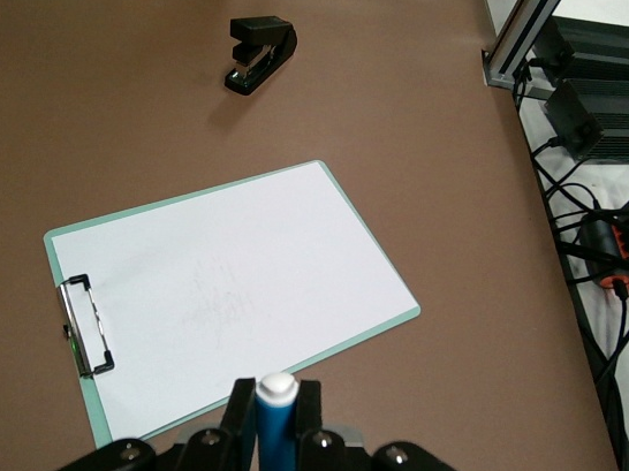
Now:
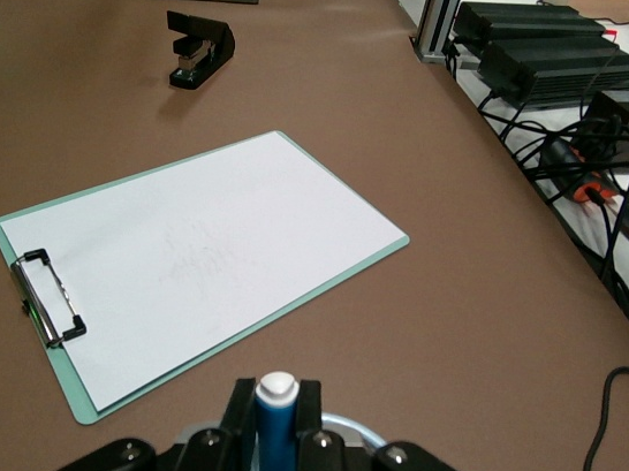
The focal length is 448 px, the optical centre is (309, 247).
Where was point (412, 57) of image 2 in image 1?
[480, 76]
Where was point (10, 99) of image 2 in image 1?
[72, 87]
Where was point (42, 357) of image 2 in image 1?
[75, 385]
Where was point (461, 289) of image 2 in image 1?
[456, 375]
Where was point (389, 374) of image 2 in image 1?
hidden
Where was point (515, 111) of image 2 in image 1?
[572, 163]
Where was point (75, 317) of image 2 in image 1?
[106, 352]
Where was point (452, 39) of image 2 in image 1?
[528, 60]
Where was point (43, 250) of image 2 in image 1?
[85, 276]
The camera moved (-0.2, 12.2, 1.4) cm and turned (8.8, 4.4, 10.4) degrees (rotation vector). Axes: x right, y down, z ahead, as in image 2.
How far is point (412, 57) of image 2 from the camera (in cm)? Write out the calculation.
Match in image 1: (480, 76)
Lens distortion: small
Without the rotation = (480, 76) rotated by (-8.8, -4.4, -10.4) degrees = (410, 131)
Disparity in y = 131 - 57 = 74 px
Pixels from centre = 131 - 247 = -116 px
Depth = (focal length * move down - pixels from centre * move ahead) / disparity = (448 * 12.2 - (-116) * 1.4) / 74 = (5465.6 - (-162.4)) / 74 = 5628 / 74 = 76.1 cm
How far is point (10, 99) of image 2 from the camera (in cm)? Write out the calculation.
Match in image 1: (72, 87)
Lens distortion: small
Without the rotation = (72, 87) rotated by (-8.8, -4.4, -10.4) degrees = (16, 203)
Disparity in y = 203 - 99 = 104 px
Pixels from centre = 203 - 247 = -44 px
Depth = (focal length * move down - pixels from centre * move ahead) / disparity = (448 * 12.2 - (-44) * 1.4) / 104 = (5465.6 - (-61.6)) / 104 = 5527.2 / 104 = 53.1 cm
